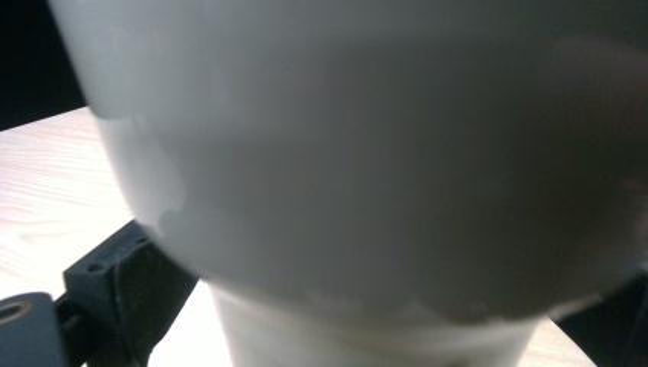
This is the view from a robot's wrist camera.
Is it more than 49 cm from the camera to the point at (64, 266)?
Nope
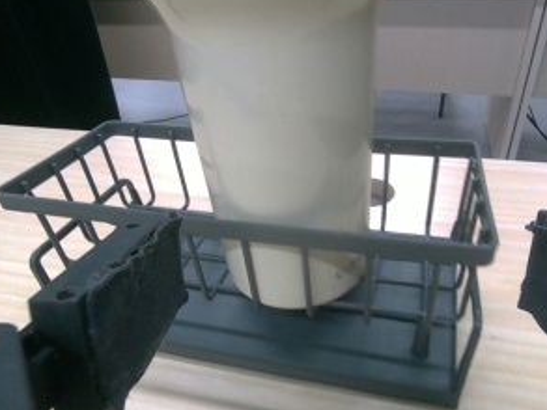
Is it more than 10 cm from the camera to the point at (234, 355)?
Yep
